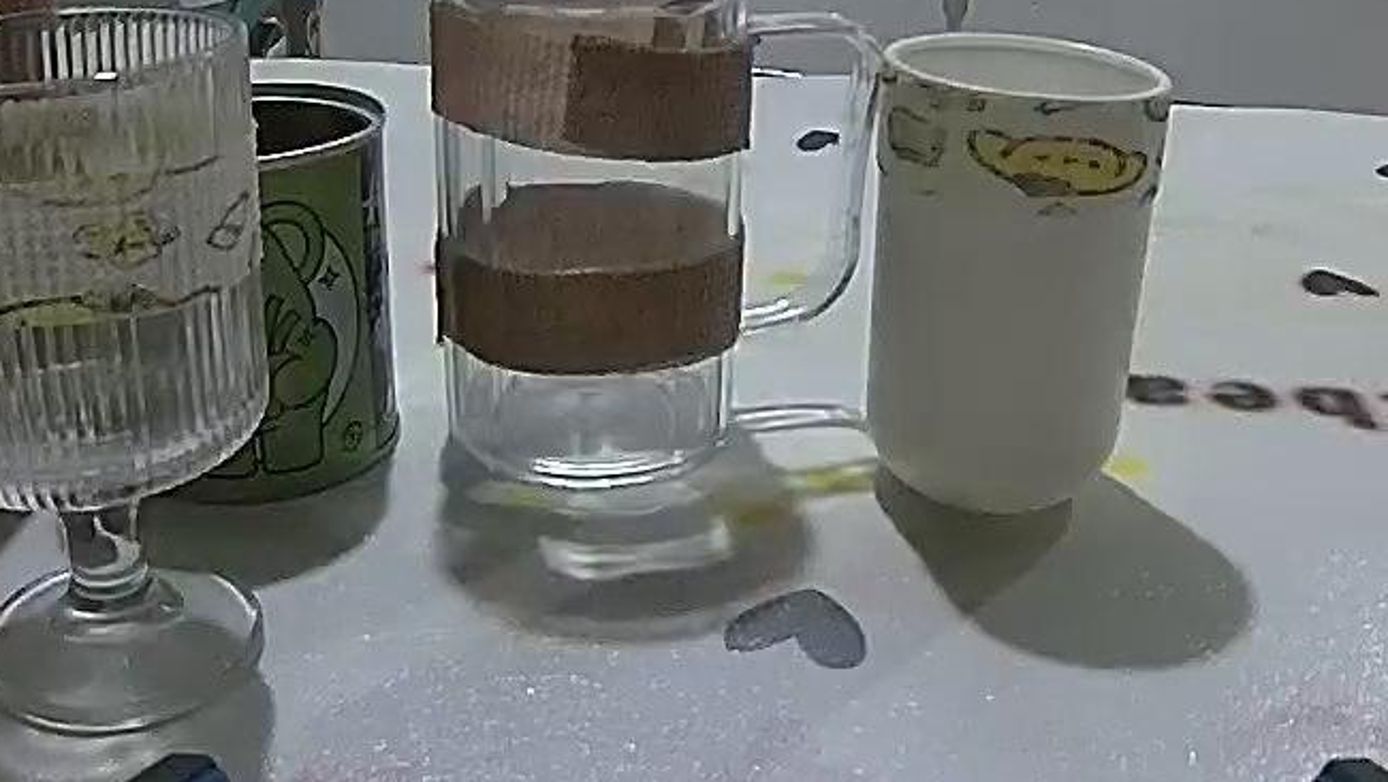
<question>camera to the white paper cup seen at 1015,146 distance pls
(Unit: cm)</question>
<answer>31.8 cm</answer>
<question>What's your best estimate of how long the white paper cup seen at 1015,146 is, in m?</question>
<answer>0.110 m</answer>
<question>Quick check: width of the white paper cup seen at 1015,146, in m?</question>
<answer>0.058 m</answer>
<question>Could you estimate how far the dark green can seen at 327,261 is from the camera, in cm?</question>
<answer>34.7 cm</answer>
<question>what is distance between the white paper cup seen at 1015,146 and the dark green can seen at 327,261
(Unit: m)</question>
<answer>0.153 m</answer>
